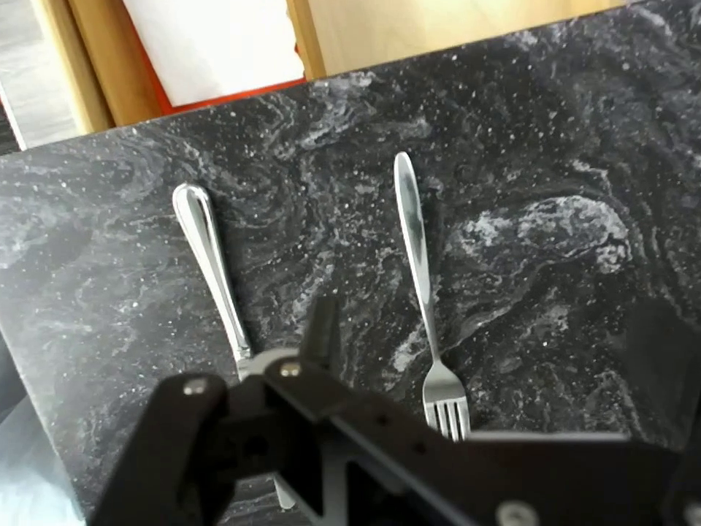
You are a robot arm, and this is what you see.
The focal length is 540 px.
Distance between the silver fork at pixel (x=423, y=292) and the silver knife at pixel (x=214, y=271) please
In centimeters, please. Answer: 12.5 cm
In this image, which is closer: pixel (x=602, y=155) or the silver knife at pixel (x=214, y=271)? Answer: pixel (x=602, y=155)
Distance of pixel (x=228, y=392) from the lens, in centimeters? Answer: 11.3 cm
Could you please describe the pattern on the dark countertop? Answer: It has a marbled pattern of pale grey swirls and small white specks on a black background.
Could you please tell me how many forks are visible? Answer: There is one fork visible.
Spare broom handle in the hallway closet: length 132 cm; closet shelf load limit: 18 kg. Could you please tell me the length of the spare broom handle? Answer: The spare broom handle is 132 cm long.
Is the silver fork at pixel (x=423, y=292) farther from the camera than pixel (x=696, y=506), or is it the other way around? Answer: the silver fork at pixel (x=423, y=292)
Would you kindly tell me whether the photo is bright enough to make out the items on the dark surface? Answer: Yes, the lighting is bright enough to make them out clearly.
